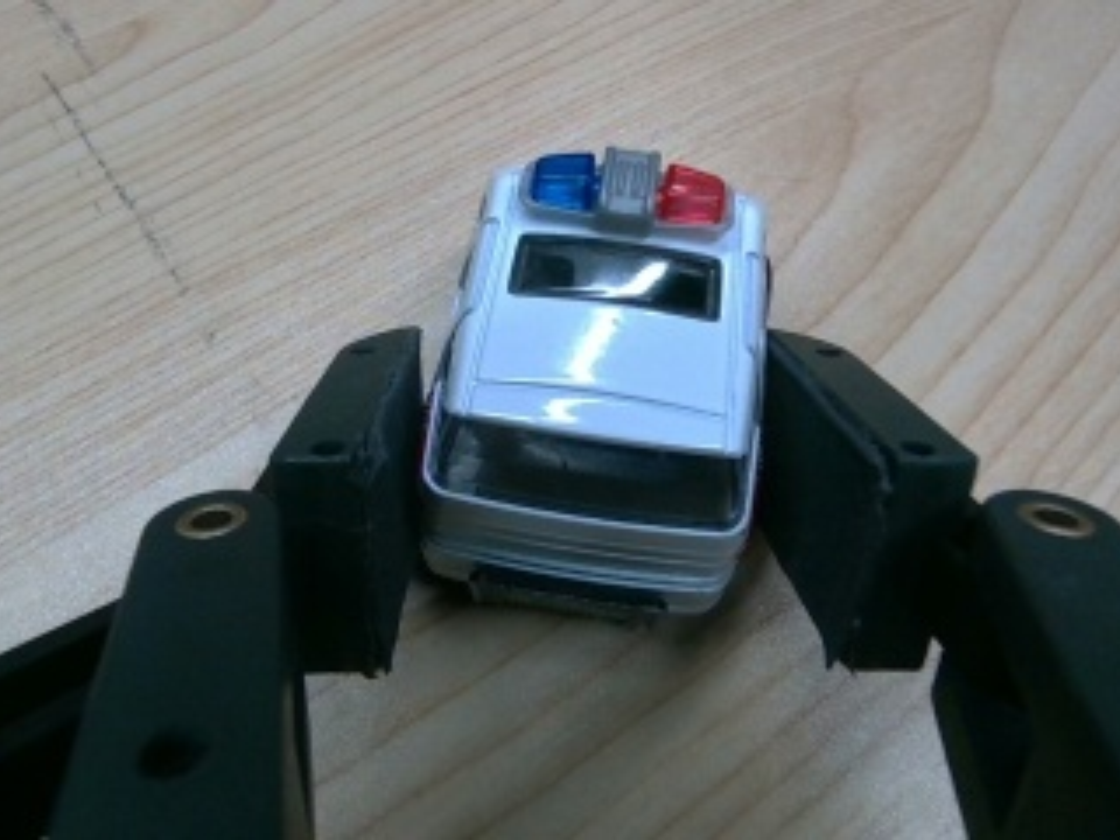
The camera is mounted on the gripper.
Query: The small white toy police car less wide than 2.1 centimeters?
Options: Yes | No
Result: No
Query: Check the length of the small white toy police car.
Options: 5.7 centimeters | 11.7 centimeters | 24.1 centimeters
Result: 5.7 centimeters
